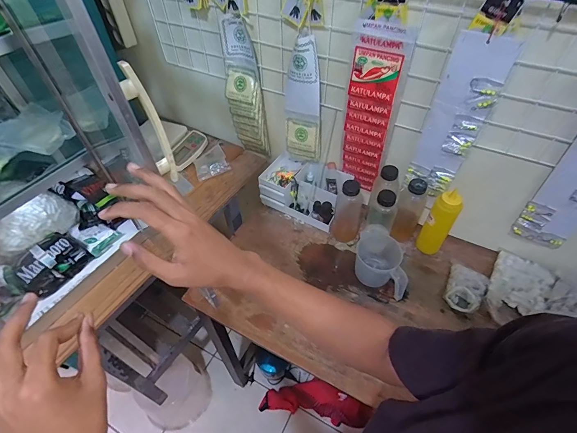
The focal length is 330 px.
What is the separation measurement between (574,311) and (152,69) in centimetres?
124.0

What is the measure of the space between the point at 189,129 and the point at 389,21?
647 mm

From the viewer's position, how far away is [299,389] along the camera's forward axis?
4.160 ft

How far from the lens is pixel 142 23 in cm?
87.9

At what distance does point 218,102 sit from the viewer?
3.138 feet

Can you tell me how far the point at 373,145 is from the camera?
77.0cm

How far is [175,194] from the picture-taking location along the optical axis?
357mm

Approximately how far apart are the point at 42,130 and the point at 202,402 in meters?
1.109

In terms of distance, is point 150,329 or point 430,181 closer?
point 430,181

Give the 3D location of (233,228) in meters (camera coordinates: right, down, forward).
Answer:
(-0.169, 0.037, 1.013)

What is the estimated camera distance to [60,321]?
0.664 meters

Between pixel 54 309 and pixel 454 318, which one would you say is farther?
pixel 454 318

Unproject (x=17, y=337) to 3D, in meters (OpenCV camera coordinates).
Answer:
(-0.227, 0.101, 0.274)

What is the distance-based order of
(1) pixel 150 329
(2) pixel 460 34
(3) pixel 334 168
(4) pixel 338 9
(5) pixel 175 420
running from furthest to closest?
1. (5) pixel 175 420
2. (1) pixel 150 329
3. (3) pixel 334 168
4. (4) pixel 338 9
5. (2) pixel 460 34

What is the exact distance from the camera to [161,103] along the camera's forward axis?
3.531 feet

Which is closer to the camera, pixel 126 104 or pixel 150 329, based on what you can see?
pixel 126 104

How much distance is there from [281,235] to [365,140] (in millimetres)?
328

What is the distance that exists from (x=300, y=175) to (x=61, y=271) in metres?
0.616

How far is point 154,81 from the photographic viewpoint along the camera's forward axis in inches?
40.07

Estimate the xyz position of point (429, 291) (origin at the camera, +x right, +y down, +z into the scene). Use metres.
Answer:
(0.335, 0.179, 0.778)

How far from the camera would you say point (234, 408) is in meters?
1.266

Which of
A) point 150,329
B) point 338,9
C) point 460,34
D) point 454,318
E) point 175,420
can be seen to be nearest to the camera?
point 460,34

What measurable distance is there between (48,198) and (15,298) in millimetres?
204
